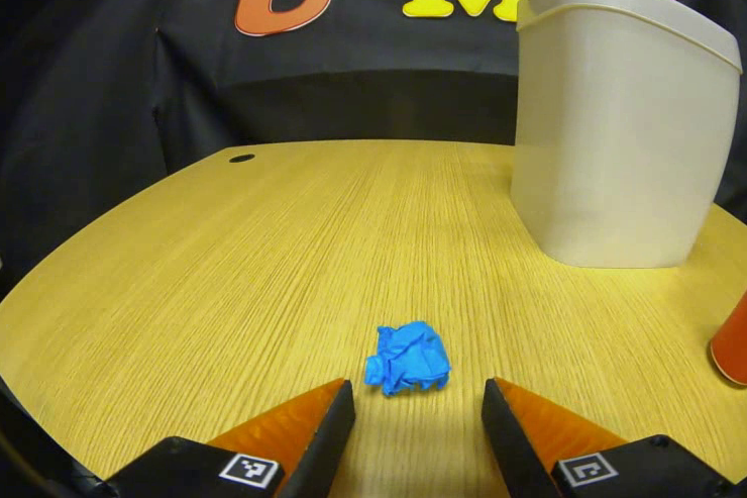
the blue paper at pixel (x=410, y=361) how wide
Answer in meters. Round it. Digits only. 0.04
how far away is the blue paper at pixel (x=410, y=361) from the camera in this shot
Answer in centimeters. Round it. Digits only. 14
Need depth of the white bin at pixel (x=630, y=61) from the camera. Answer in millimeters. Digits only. 135
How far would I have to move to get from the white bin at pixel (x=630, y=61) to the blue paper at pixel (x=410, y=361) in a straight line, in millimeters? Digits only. 243
